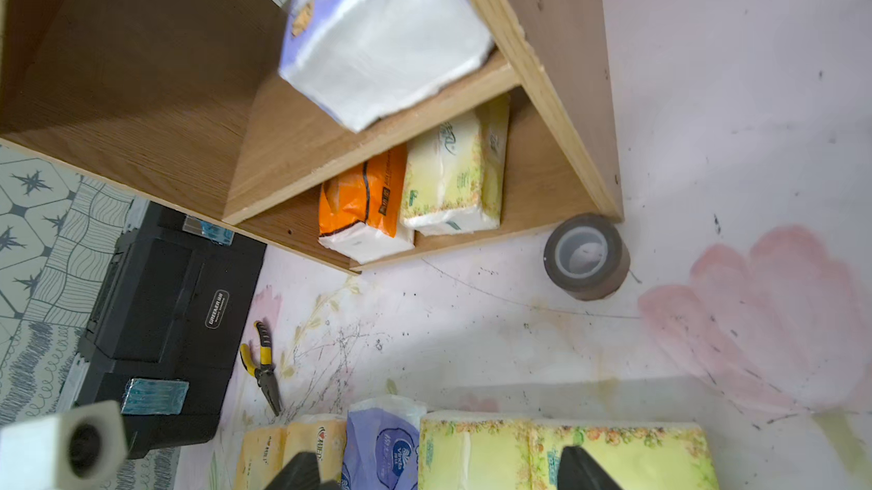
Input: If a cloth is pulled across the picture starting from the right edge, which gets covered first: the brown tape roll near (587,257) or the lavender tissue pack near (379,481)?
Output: the brown tape roll
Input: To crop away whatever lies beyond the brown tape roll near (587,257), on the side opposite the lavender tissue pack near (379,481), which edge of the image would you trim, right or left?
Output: right
